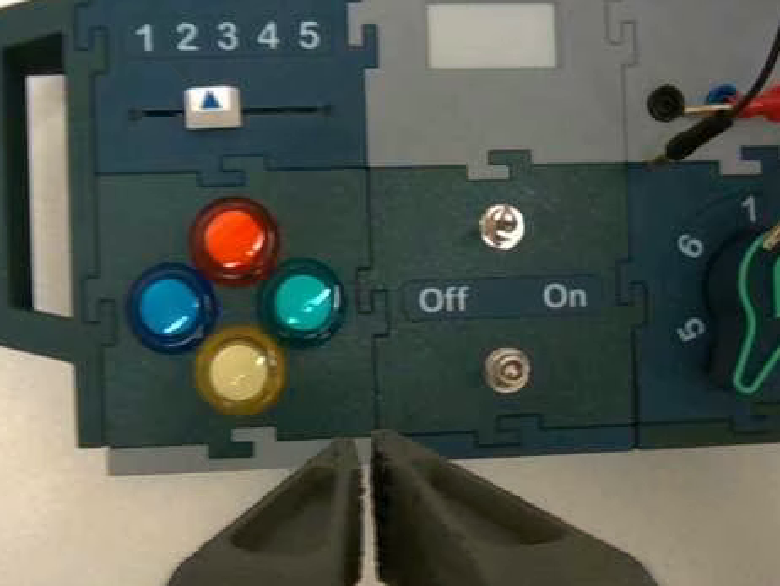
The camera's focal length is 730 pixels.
Q: The display — how wide is it in reality?
A: about 1.0 inches
Q: longest dimension the display
A: about 2.0 inches
Q: So how far is the display at x=490, y=36 from the top switch at x=502, y=228?
A: about 2.9 inches
Q: What is the distance between the camera and the top switch?
A: about 10.9 inches
Q: From this vantage point, how far off is the display?
A: about 10.9 inches
